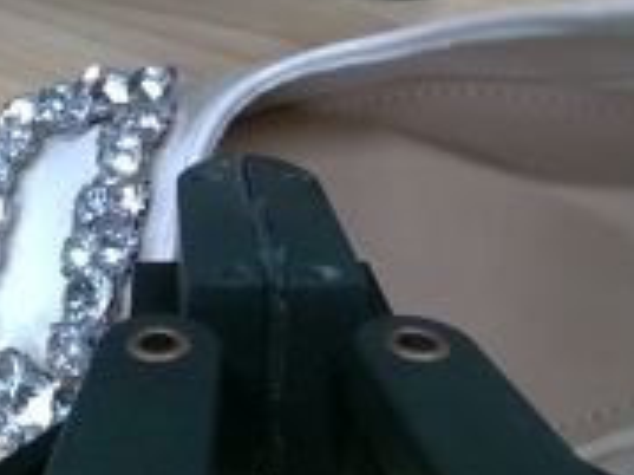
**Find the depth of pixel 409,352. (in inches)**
3.0 in

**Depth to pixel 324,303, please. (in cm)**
8.2 cm

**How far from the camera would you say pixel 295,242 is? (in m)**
0.089 m

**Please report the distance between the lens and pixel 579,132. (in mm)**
125 mm

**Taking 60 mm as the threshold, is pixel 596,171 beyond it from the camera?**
yes

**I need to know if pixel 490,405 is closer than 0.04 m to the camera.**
no

